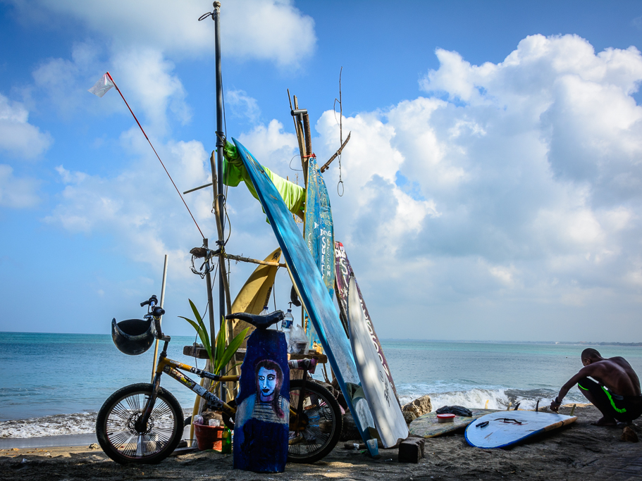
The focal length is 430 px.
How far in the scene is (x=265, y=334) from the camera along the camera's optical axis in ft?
11.6

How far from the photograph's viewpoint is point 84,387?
50.3ft

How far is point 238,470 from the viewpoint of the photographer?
10.6 feet

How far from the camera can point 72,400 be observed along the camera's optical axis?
40.7ft

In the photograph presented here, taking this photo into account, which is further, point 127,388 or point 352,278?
point 352,278

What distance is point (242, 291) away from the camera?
21.8 ft

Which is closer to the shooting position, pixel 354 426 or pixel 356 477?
pixel 356 477

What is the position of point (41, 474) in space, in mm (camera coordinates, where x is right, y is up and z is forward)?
(-1997, -1673, 3019)

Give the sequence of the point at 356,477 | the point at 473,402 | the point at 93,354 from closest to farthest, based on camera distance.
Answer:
the point at 356,477 < the point at 473,402 < the point at 93,354

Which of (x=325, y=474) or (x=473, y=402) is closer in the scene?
(x=325, y=474)

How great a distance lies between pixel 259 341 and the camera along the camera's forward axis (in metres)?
3.49

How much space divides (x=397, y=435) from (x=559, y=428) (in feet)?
7.86

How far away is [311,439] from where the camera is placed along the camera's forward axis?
3673mm

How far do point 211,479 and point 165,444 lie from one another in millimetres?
728

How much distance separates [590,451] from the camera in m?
4.50

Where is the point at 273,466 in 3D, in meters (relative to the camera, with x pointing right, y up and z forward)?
(-0.36, -1.69, 3.19)

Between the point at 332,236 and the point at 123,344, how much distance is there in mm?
3618

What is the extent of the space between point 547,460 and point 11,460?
4734 millimetres

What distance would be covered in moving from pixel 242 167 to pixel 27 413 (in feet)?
29.2

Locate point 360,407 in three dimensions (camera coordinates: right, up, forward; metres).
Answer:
(0.35, -1.49, 3.83)

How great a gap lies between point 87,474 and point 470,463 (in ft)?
10.4

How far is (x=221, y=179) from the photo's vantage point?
5.05 metres

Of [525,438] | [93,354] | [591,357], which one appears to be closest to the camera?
[525,438]
